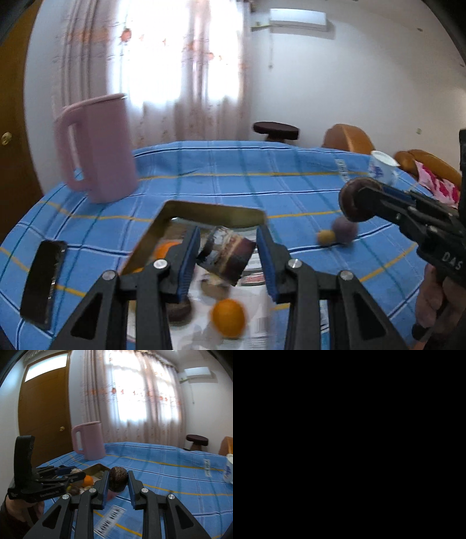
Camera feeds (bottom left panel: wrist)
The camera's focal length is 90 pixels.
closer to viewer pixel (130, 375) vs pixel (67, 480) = pixel (67, 480)
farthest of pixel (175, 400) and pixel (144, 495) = pixel (175, 400)
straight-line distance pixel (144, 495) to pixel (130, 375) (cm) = 154.8
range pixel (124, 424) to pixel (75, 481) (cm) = 116.3
